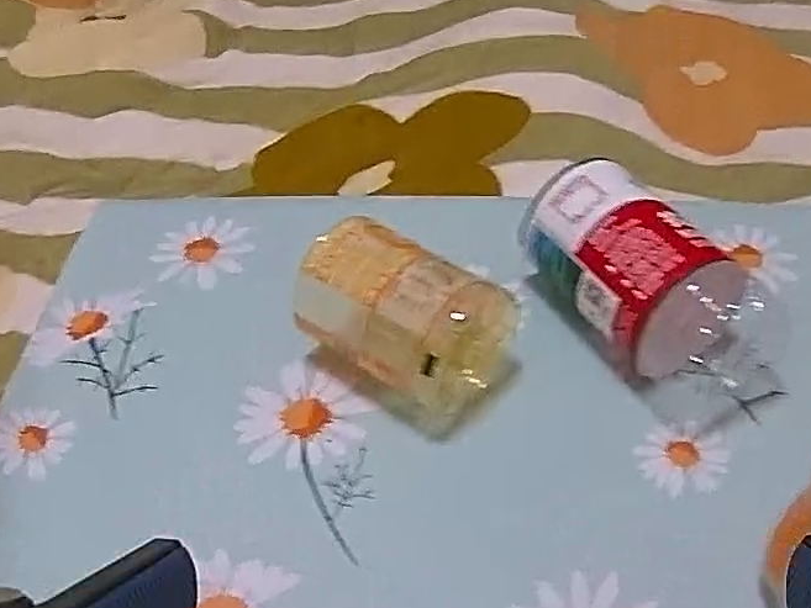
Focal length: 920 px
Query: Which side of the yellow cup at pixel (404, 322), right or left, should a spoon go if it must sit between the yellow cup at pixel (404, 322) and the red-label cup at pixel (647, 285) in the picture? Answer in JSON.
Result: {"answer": "right"}
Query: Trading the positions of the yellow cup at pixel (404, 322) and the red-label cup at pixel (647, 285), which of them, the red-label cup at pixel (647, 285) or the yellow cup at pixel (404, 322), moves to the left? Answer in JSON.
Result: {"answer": "the red-label cup"}
